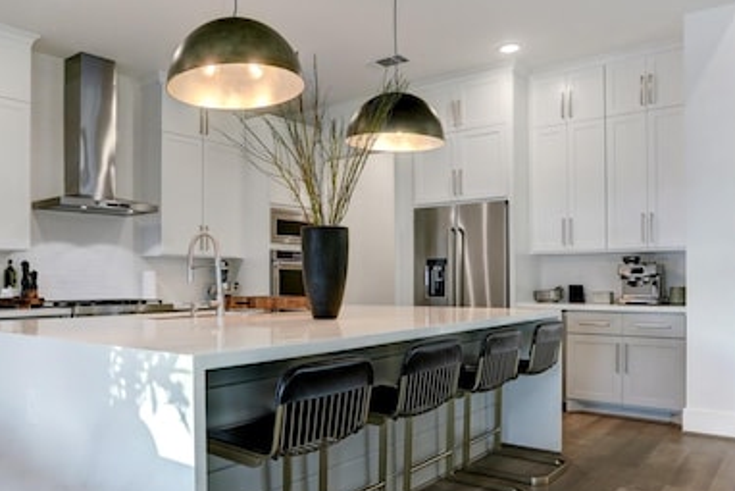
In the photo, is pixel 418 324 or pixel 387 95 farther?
pixel 387 95

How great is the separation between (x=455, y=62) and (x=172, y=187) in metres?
2.49

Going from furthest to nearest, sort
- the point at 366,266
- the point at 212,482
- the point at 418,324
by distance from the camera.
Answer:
the point at 366,266
the point at 418,324
the point at 212,482

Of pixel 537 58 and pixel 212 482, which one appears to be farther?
pixel 537 58

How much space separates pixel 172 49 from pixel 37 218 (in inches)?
64.0

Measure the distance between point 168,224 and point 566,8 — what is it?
327 centimetres

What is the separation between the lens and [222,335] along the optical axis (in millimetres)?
1933

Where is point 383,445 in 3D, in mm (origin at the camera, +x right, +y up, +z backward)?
(63, -844, -2635)

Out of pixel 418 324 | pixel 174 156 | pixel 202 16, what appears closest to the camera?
pixel 418 324

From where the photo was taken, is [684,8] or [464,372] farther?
[684,8]

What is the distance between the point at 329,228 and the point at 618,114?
10.6ft

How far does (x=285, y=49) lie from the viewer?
2276mm

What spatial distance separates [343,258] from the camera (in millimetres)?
2819

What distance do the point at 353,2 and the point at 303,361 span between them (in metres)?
2.59

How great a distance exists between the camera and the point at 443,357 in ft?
8.14

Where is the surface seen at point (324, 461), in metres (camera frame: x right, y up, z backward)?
(-0.16, -0.80, -2.28)

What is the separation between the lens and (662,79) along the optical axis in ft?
16.2

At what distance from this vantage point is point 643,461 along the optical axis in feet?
12.1

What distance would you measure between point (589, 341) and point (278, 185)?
298cm

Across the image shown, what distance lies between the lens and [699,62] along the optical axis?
4479 mm

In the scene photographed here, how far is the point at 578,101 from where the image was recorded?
529cm

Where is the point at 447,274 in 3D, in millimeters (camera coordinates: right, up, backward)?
(660, -253, -5454)

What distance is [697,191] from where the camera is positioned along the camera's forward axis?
4459 millimetres
